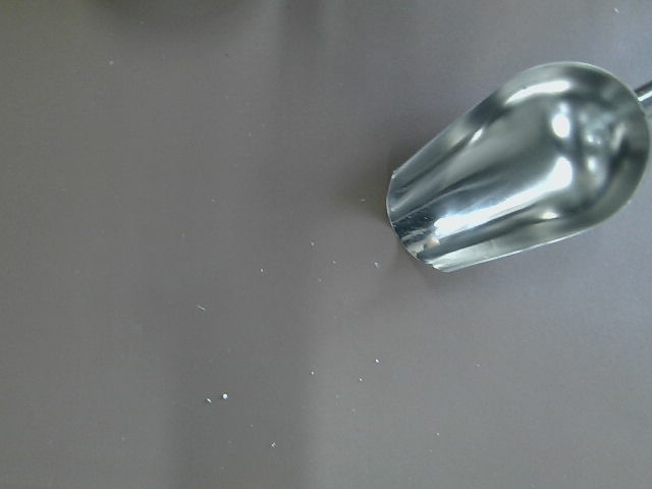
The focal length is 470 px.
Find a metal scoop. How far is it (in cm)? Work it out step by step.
Location: (548, 157)
Edges: (483, 101), (576, 234)
Size in the image = √((576 - 483)² + (234 - 101)²) = 162 px
Real size ≈ 9.5 cm
Distance from the camera = focal length · real size / size in the image = 470 · 9.5 / 162 = 27.6 cm
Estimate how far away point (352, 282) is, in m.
0.307
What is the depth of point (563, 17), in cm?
30.3
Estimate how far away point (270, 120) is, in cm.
31.0
